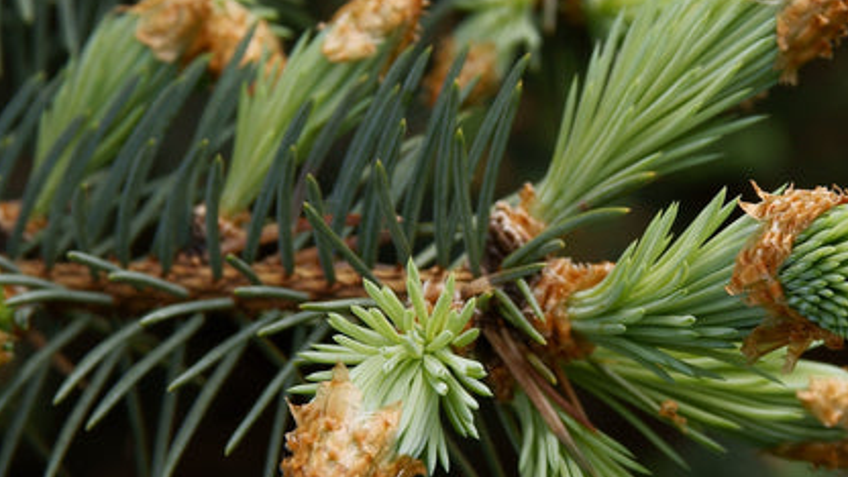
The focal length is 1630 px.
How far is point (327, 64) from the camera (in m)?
0.15
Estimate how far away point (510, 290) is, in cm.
14.1
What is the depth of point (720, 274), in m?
0.13
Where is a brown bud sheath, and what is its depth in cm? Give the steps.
Position in the image: (773, 257)
Endpoints: (765, 353), (796, 188)
Size in the image = sqrt((796 - 765)**2 + (353 - 188)**2) = 168 px
Physical size ~ 1.3 cm
Depth = focal length * physical size / size in the image = 1630 * 1.3 / 168 = 12.6 cm
